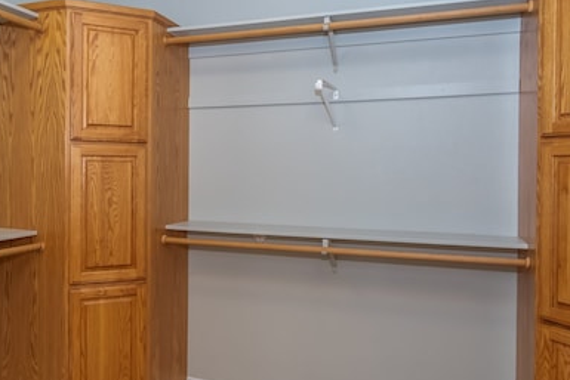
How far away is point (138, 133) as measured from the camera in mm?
2511

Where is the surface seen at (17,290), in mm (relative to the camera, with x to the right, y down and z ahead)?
(-1395, 523, 2430)

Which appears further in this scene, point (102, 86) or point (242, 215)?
point (242, 215)

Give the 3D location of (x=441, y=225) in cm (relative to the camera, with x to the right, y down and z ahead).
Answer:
(79, 18, 257)

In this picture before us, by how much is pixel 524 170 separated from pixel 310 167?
3.40 feet

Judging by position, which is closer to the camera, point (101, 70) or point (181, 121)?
point (101, 70)

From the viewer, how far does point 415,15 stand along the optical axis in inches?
90.8

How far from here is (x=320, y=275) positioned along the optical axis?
2757 millimetres

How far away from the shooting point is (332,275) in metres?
2.74

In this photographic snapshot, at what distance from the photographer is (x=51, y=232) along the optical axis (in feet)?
7.72

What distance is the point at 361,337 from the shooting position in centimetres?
271

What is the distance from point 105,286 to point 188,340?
29.5 inches

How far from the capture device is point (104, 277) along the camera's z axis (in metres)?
2.45

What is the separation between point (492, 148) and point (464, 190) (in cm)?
24

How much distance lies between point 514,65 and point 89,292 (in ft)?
7.77

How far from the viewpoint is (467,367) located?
2563 mm

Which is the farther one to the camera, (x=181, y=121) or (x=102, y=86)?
(x=181, y=121)

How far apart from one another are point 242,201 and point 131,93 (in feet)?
2.91

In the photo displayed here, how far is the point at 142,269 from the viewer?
2.56 m

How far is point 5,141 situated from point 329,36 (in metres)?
1.76

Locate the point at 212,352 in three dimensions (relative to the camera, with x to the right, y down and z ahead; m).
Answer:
(-0.45, 0.98, 2.95)
